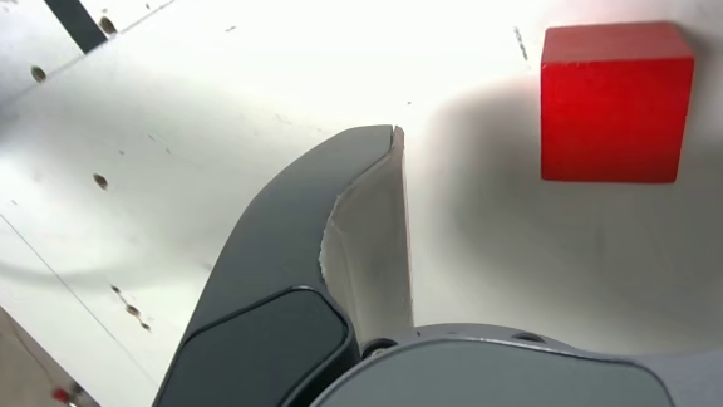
1. Width of the red cube at x=615, y=101 please.
4.0 cm
2. How far from the camera would you say the red cube at x=615, y=101 is?
14.1 cm
